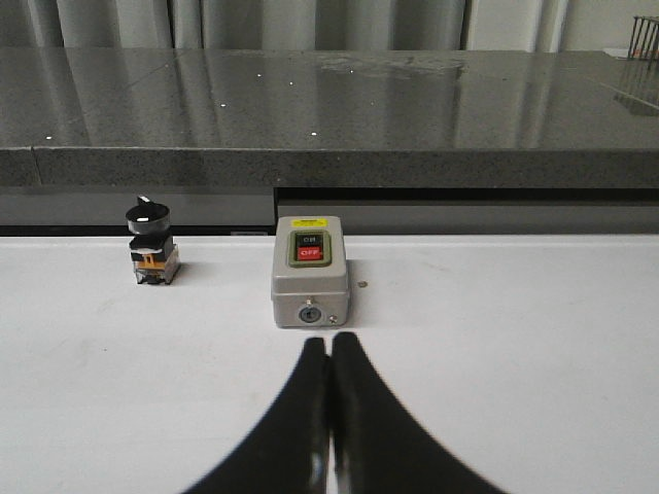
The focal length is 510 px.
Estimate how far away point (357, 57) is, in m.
0.94
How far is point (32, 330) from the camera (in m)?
0.39
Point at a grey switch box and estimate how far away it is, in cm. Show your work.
Location: (310, 292)
Endpoints: (272, 271), (347, 271)
Apparent span = 347 − 272 = 75 px
Real span ≈ 5.6 cm
Depth = focal length × real span ÷ apparent span = 510 × 5.6 ÷ 75 = 38.1 cm
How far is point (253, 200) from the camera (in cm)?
51.8
